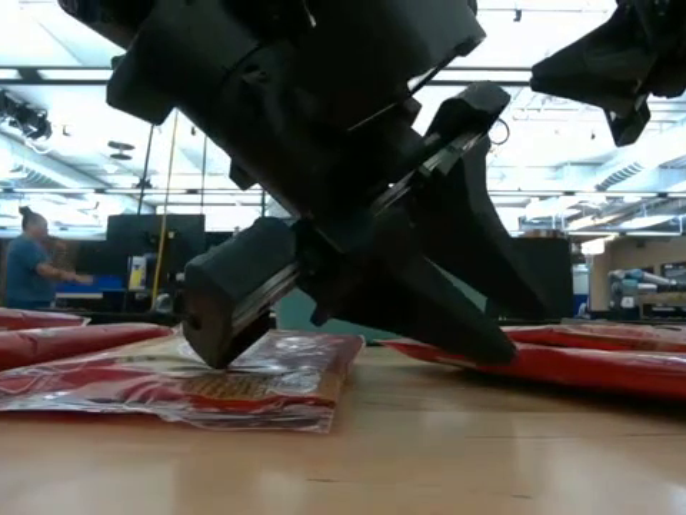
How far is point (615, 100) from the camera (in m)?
0.35
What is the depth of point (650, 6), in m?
0.31
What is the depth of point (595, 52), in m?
0.33
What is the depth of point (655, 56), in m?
0.30
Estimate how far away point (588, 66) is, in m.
0.33
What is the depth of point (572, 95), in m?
0.36
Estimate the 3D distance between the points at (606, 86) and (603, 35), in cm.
3.9
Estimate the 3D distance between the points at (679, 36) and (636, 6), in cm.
3.4
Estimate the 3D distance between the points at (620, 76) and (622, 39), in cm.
2.6
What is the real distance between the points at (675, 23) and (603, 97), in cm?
6.3
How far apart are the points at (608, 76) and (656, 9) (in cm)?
4.6
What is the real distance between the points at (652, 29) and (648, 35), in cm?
0.5
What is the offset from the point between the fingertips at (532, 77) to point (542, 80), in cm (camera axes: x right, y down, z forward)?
0.9, 0.1, 0.3
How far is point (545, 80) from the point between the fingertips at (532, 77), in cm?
1.1
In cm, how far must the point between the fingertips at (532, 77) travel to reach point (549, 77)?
1.5
